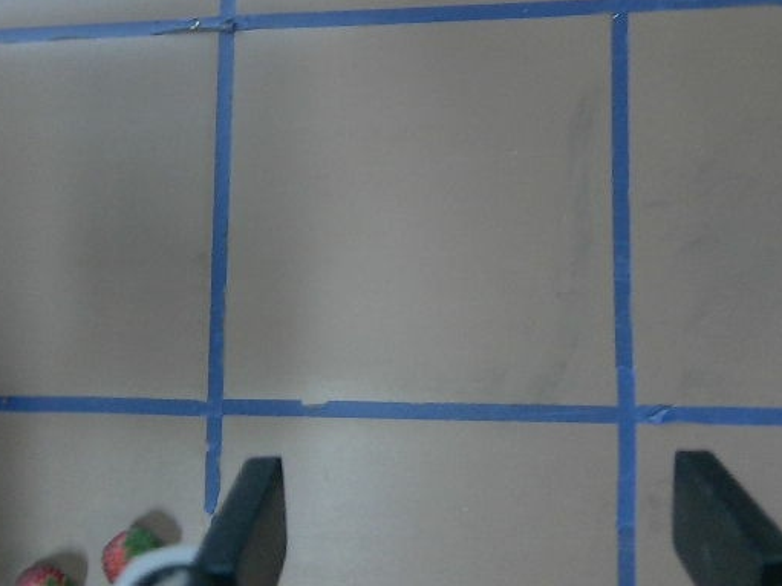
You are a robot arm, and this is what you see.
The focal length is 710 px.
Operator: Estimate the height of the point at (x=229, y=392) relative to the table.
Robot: 0 mm.
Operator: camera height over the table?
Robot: 421 mm.
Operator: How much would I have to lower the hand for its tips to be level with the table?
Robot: 257 mm.
